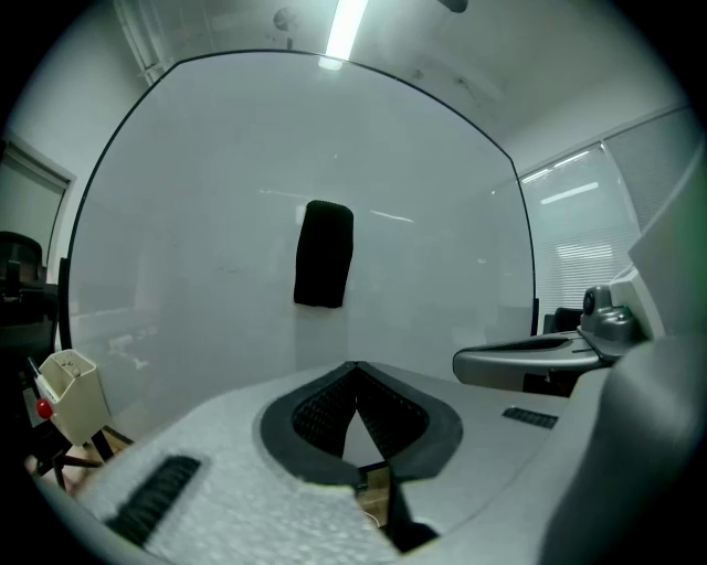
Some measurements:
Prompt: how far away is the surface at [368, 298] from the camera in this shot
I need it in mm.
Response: Maybe 201 mm.

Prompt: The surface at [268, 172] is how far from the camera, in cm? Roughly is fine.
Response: I'd estimate 17 cm.

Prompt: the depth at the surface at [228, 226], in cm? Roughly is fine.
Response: Estimated at 16 cm.

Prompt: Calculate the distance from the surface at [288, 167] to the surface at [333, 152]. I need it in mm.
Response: My estimate is 66 mm.

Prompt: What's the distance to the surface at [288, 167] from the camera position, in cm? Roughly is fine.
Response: It's roughly 18 cm from the lens.

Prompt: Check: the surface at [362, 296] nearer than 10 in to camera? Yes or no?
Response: Yes

